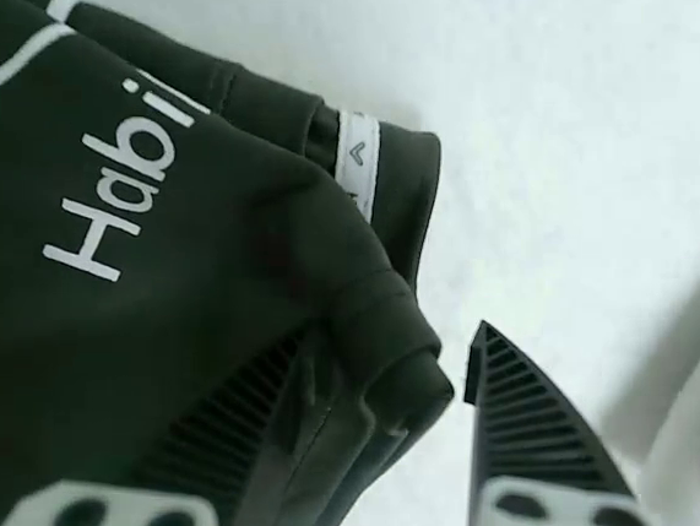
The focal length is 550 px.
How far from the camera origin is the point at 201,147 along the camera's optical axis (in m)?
0.127

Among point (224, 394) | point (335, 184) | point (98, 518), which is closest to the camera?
point (98, 518)

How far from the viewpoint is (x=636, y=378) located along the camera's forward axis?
0.167 metres

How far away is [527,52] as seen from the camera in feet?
0.472

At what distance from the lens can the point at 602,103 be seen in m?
0.147

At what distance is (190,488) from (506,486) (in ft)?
0.149

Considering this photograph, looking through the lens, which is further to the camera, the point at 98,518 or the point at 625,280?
the point at 625,280

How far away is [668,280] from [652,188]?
0.028 meters

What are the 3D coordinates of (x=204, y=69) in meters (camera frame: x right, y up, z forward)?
(-0.034, 0.046, 0.131)

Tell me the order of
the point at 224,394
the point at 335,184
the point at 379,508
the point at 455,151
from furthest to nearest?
1. the point at 379,508
2. the point at 455,151
3. the point at 335,184
4. the point at 224,394

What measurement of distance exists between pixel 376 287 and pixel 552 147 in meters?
0.067

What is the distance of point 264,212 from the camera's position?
0.130 m

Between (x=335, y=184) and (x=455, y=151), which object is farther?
(x=455, y=151)

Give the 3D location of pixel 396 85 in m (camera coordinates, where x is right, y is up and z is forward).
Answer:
(0.012, 0.047, 0.146)

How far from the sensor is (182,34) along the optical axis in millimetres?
143

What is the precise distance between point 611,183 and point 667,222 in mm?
20

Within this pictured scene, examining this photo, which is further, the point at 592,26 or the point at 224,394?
the point at 592,26

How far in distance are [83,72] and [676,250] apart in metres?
0.160

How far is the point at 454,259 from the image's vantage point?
15.8 centimetres

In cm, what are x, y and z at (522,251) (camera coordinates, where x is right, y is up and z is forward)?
(4.9, 0.3, 15.7)

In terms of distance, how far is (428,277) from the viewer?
0.523 ft

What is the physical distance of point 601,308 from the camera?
161 mm

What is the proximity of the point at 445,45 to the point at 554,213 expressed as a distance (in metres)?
0.055
